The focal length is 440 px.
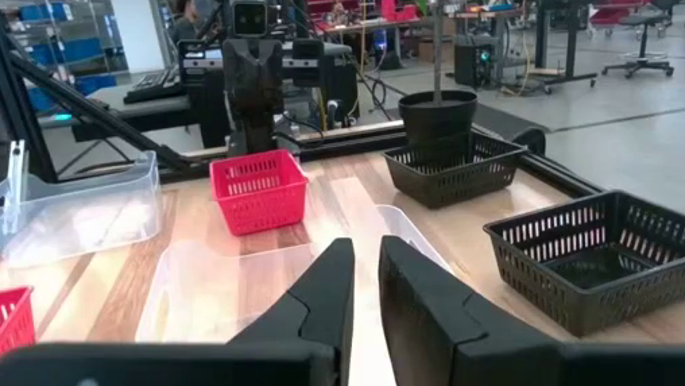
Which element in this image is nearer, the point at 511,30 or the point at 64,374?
the point at 64,374

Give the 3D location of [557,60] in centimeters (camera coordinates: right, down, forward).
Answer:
(204.3, -126.9, 421.4)

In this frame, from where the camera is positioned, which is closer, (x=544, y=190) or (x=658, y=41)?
(x=544, y=190)

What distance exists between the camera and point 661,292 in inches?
13.45

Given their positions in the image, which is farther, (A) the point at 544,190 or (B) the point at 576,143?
(B) the point at 576,143

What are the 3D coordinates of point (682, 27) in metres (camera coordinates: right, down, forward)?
(3.164, -1.541, 4.149)

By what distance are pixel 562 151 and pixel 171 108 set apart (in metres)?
2.33

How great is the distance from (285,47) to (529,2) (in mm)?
3885

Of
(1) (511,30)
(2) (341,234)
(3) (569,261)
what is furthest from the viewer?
(1) (511,30)

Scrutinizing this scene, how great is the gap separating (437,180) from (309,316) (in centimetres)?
50.0

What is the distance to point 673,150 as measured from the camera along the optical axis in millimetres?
2583

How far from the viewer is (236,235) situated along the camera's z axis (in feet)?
1.75

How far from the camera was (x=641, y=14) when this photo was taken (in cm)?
386.5

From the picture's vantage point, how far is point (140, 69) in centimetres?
365.5

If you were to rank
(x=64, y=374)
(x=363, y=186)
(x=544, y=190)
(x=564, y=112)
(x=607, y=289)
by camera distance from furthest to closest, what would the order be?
(x=564, y=112) → (x=363, y=186) → (x=544, y=190) → (x=607, y=289) → (x=64, y=374)

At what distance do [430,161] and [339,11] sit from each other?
11.022ft

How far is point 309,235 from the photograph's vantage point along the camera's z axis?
512 mm

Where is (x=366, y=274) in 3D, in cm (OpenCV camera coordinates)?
(2.2, 7.8, 42.6)

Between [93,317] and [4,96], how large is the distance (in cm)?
50.0

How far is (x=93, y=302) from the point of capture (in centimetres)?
42.4

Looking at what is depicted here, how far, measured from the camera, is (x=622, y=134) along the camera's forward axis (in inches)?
113.54

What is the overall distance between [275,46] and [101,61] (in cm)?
375.0

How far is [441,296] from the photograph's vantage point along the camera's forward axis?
7.5cm
